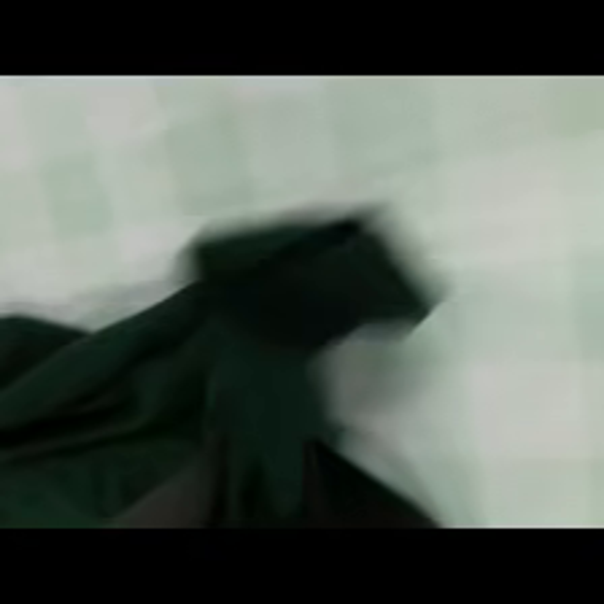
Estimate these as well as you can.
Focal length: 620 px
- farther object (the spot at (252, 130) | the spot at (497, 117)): spot at (252, 130)
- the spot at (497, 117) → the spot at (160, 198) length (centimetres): 15
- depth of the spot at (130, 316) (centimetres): 32
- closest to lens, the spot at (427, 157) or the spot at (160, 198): spot at (427, 157)
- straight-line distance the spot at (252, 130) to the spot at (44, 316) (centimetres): 16
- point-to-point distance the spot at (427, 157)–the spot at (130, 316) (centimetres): 16
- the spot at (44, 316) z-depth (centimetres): 35
